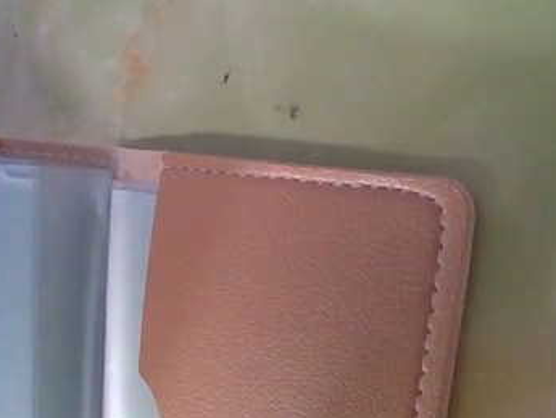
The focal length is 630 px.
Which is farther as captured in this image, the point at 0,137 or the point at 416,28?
the point at 0,137

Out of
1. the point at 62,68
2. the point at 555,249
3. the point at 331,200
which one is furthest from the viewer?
the point at 62,68

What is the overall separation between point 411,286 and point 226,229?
0.036m

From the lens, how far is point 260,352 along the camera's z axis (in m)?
0.104

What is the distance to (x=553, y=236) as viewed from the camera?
0.257 ft

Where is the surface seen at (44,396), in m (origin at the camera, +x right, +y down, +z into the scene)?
(-0.047, 0.038, 0.125)

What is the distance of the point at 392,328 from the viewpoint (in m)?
0.090

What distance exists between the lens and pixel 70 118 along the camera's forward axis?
0.477ft

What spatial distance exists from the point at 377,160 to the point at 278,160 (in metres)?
0.019

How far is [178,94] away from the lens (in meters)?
0.123

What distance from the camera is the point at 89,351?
12.9 cm

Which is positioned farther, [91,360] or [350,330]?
[91,360]

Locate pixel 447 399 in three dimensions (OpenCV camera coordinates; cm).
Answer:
(2.4, 2.7, 8.6)

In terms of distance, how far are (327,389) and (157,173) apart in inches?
2.15

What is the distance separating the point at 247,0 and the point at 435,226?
0.053 meters

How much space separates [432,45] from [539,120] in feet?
0.062

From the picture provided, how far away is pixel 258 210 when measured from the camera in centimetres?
10.7

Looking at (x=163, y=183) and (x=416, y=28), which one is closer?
(x=416, y=28)

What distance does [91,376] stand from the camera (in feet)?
0.424

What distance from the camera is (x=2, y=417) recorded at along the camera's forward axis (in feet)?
0.404

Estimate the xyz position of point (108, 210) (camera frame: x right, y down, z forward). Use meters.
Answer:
(-0.035, 0.001, 0.131)

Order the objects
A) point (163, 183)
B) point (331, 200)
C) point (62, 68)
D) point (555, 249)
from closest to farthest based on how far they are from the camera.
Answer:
point (555, 249) < point (331, 200) < point (163, 183) < point (62, 68)
